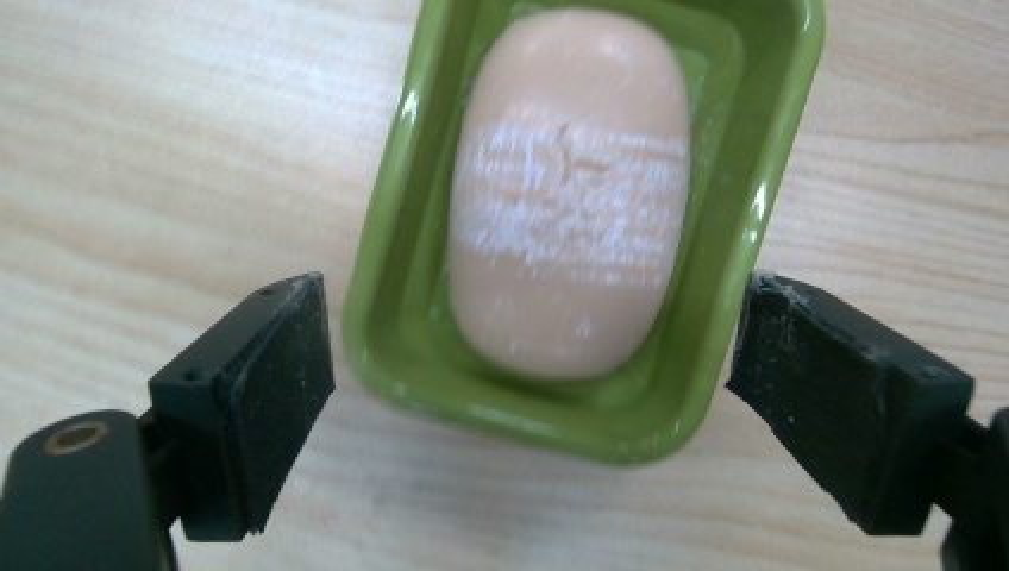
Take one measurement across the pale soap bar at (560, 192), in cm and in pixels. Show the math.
Actual size: about 5.3 cm
Opposite edges: (455, 174), (683, 213)
Size in pixels = sqrt((683 - 455)^2 + (213 - 174)^2) = 231 px
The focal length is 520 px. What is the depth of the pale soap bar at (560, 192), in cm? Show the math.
Depth = focal length * actual size / size in pixels = 520 * 5.3 / 231 = 11.9 cm
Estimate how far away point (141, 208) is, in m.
0.157
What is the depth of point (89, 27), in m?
0.152
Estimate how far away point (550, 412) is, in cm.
12.8
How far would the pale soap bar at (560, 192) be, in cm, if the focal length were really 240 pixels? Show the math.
Depth = focal length * actual size / size in pixels = 240 * 5.3 / 231 = 5.5 cm
